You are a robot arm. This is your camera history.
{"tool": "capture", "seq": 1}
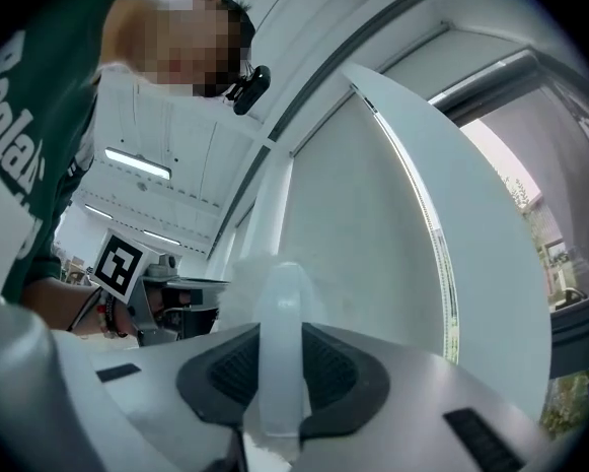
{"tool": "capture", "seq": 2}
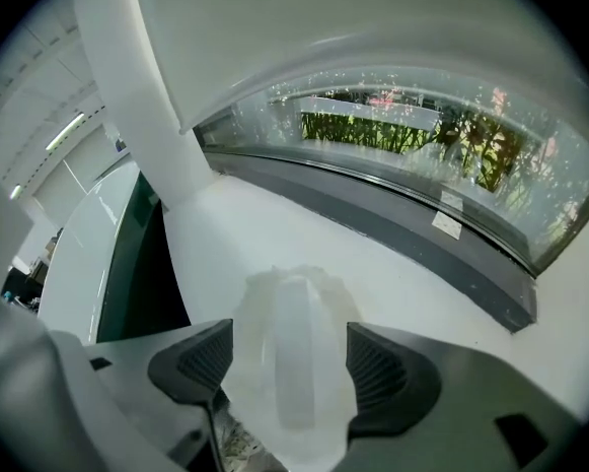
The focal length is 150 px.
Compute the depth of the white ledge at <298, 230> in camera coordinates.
In camera coordinates, the white ledge at <298, 230> has a depth of 11.3 in.

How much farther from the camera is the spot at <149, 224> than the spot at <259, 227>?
With the spot at <259, 227> set to zero depth, the spot at <149, 224> sits at 3.5 in.

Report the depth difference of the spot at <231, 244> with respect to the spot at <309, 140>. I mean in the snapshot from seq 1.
The front-to-back separation from the spot at <309, 140> back to the spot at <231, 244> is 50.2 in.

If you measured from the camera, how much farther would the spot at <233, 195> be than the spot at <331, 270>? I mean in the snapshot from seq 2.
The difference in camera distance, the spot at <233, 195> minus the spot at <331, 270>, is 8.1 in.

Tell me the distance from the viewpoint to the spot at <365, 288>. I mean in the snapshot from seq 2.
The spot at <365, 288> appears at a camera distance of 7.5 in.

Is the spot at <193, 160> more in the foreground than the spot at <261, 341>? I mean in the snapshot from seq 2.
no

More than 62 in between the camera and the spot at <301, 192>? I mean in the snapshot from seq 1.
no

